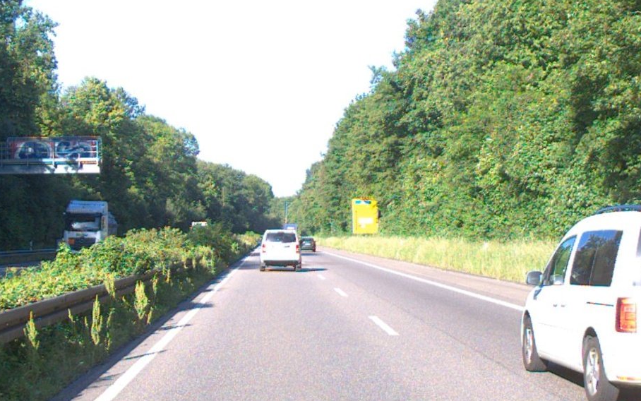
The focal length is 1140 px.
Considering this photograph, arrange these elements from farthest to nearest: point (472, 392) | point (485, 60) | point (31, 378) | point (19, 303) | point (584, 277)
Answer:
point (485, 60), point (19, 303), point (584, 277), point (472, 392), point (31, 378)

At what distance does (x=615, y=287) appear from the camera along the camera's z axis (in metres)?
10.4

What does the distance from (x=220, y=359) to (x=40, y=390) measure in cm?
408

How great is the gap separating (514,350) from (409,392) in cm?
456

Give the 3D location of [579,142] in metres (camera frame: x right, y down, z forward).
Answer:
(9.26, -1.97, 40.87)

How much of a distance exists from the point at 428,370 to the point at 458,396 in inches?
83.9

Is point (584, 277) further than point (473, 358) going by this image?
No

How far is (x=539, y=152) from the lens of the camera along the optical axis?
48961 mm

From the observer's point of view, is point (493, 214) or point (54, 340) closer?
point (54, 340)

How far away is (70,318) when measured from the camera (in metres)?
15.2

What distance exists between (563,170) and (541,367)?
31.6 meters

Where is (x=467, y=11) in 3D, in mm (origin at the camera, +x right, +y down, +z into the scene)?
(9226, -11260, 71949)

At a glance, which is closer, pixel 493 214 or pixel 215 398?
pixel 215 398

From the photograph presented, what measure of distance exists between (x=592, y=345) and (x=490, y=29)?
6067 cm

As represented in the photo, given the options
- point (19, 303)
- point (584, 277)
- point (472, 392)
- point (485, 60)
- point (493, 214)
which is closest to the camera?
point (472, 392)

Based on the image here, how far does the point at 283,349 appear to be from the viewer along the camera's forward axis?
15.2 m

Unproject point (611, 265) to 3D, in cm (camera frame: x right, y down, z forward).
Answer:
(274, 59, 1076)

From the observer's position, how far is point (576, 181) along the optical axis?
4258 centimetres

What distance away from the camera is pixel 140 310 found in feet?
59.7

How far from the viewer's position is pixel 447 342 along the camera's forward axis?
16.4 metres

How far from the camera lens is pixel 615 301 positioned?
10373 millimetres

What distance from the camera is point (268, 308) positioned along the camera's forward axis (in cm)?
2386

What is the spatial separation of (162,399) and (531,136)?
135ft
